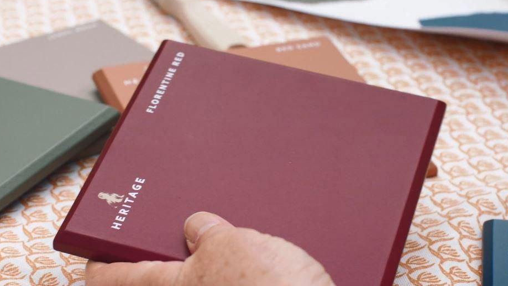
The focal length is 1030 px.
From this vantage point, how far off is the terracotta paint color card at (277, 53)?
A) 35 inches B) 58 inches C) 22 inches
C

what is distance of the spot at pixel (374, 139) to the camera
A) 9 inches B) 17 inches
B

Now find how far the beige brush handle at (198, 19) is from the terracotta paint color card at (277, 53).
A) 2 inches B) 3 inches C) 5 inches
B

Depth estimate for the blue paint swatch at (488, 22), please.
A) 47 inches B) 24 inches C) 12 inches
B

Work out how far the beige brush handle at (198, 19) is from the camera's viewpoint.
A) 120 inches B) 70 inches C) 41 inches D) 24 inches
D

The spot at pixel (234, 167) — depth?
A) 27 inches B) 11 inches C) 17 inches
C

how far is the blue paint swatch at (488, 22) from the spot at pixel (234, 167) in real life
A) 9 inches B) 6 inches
A

